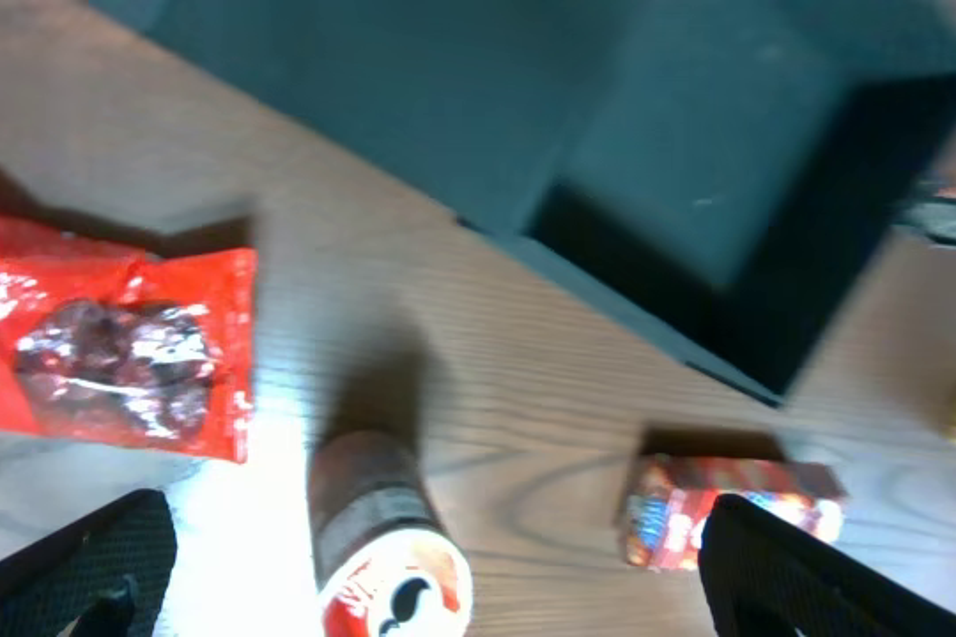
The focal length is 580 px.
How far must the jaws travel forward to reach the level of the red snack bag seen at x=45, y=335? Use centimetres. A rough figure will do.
14
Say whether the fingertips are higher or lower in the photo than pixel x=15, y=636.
higher
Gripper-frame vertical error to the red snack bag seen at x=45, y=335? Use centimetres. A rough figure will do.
4 down
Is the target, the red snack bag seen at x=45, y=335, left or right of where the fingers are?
left
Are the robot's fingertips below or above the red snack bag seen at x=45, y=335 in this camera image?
below
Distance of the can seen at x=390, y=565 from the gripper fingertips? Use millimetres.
178
